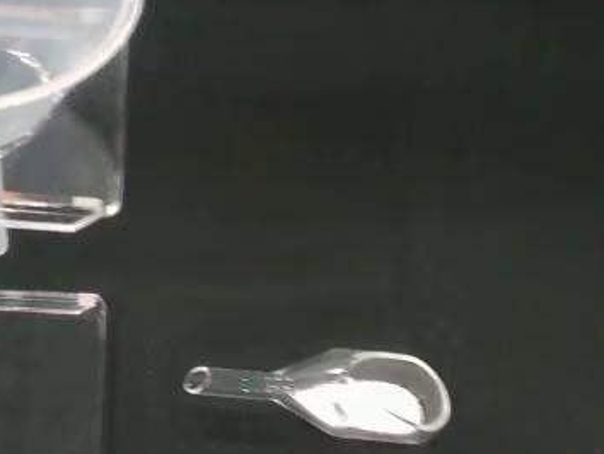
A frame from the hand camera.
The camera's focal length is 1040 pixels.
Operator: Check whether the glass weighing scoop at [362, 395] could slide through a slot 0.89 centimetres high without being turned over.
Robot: No
